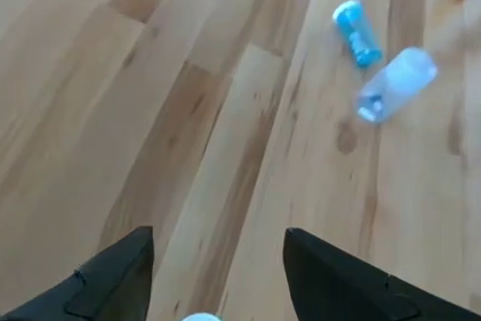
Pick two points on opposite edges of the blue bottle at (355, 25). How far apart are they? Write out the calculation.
True span: about 6.6 cm
Endpoints: (343, 3), (374, 61)
Span in pixels = sqrt((374 - 343)^2 + (61 - 3)^2) = 66 px
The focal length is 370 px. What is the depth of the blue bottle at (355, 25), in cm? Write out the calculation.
Distance from the camera = focal length * true span / span in pixels = 370 * 6.6 / 66 = 37.0 cm
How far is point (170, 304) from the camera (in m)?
0.231
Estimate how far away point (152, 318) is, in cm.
22.6
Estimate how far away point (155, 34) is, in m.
0.318
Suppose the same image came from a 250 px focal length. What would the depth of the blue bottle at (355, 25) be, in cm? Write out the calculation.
Distance from the camera = focal length * true span / span in pixels = 250 * 6.6 / 66 = 25.0 cm
